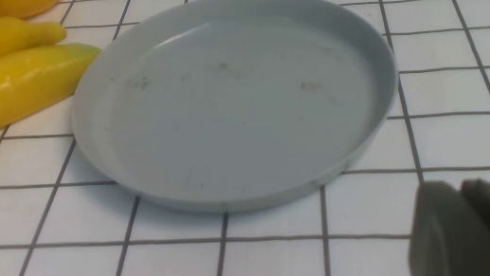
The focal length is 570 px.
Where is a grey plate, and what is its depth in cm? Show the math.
Pixel: (234, 101)
Edge pixels: (73, 109), (393, 94)
Size in the image = √((393 − 73)² + (109 − 94)²) = 320 px
True size ≈ 18.2 cm
Distance from the camera = focal length × true size / size in the image = 570 × 18.2 / 320 = 32.4 cm
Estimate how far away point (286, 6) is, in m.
0.39
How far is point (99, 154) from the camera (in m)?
0.32
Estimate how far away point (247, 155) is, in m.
0.31
